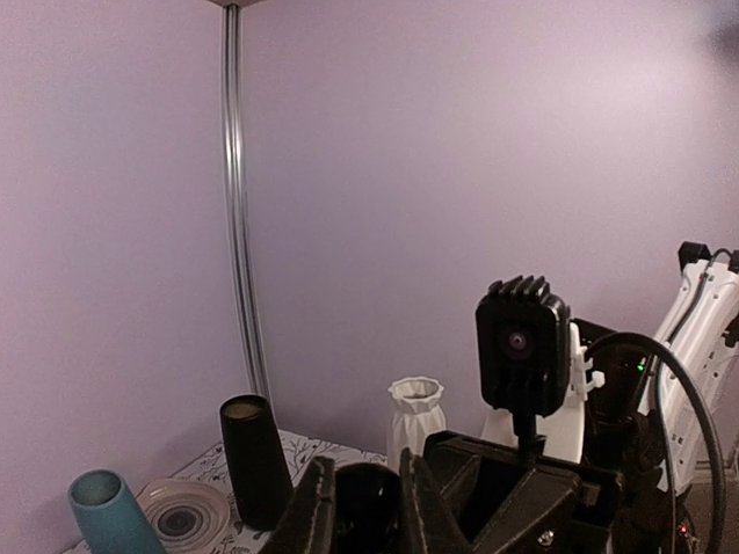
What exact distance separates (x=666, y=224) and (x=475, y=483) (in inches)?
21.75

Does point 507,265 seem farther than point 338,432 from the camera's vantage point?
No

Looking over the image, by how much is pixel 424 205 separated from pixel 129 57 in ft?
1.885

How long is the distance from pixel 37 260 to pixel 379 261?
55.8 cm

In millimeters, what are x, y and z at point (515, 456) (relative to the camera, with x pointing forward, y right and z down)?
(156, 65, 80)

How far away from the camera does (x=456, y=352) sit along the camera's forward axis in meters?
0.675

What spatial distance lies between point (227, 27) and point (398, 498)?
0.911m

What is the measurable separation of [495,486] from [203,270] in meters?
0.705

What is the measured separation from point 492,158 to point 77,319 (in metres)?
0.687

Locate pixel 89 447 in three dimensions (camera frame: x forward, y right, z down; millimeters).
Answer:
(483, -445, 275)

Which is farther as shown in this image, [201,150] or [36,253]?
[201,150]

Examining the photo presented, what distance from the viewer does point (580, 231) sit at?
54.8 centimetres

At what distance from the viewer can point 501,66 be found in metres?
0.540

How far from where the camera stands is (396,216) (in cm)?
66.8

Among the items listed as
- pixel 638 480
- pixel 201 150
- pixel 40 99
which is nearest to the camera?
pixel 638 480

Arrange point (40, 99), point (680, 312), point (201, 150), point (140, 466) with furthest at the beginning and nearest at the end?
point (201, 150), point (140, 466), point (40, 99), point (680, 312)

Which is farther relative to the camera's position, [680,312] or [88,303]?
[88,303]

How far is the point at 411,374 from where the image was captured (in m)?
0.721

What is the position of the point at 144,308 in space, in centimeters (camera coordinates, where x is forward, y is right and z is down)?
(60.4, -38.6, 5.6)

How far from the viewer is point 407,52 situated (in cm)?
59.4

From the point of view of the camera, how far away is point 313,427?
0.851m

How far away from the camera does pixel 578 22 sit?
0.470m

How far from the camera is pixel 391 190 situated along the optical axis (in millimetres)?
662
